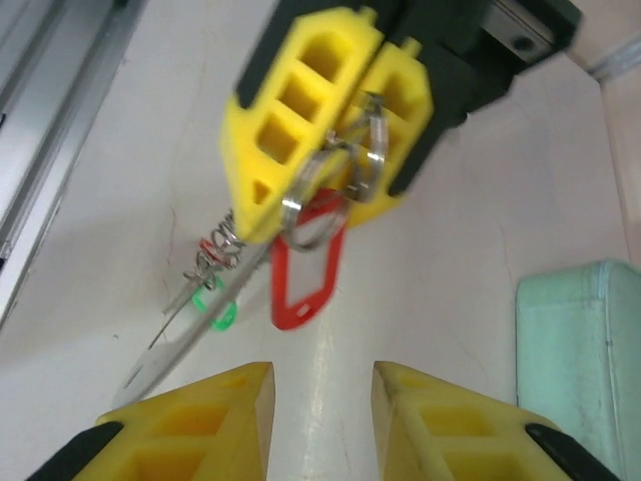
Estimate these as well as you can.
Q: distance from camera to the red tag at (305, 276)? Answer in a sentence.
A: The depth is 0.302 m.
Q: Estimate, in the real 3D scene, the distance from the green tag at (222, 313) to the spot at (436, 300). Answer in a sentence.
A: I'd say 0.201 m.
Q: Need the camera-distance difference: the green tag at (222, 313) minus the spot at (499, 423). Answer in a sentence.
A: The green tag at (222, 313) is 0.197 m farther back.
Q: Does the spot at (436, 300) or the spot at (113, 301) sit farther from the camera? Tell me briefly.
A: Probably the spot at (436, 300).
Q: At what distance from the camera does the spot at (616, 230) appear? Answer in a sentence.
A: I'd estimate 0.594 m.
Q: The spot at (180, 307) is how far from the red tag at (305, 276)? Tell me briefly.
A: About 0.095 m.
Q: Distance between the spot at (499, 423) and the spot at (113, 301) please
Tell me briefly.
A: About 0.227 m.
Q: Find the depth of the spot at (282, 82). Tell me briefly.
A: 0.097 m, roughly.
